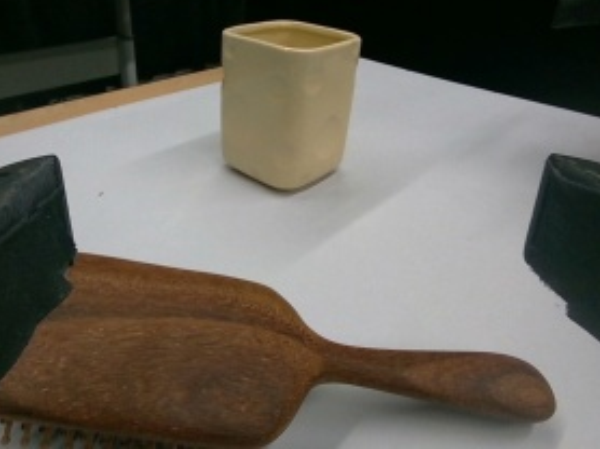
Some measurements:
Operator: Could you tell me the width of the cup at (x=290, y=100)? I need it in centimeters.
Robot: 10 centimeters
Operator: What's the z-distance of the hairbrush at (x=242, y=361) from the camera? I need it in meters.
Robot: 0.18 meters
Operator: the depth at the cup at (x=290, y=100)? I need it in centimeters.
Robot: 32 centimeters
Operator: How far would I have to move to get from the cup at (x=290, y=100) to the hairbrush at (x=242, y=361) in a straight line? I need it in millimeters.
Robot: 191 millimeters
